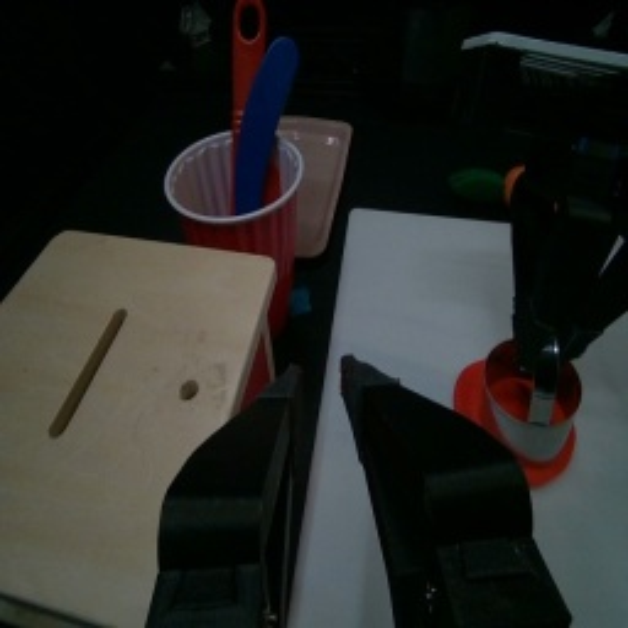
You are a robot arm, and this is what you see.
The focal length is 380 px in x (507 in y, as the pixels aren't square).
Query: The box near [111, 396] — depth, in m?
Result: Approximately 0.17 metres.
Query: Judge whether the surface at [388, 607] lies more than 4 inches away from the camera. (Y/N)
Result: Y.
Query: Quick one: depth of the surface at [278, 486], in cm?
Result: Approximately 9 centimetres.
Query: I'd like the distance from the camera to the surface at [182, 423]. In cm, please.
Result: Approximately 16 centimetres.
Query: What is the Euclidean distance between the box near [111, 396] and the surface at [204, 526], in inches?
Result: Approximately 5 inches.
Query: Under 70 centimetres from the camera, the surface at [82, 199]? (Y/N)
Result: Y.
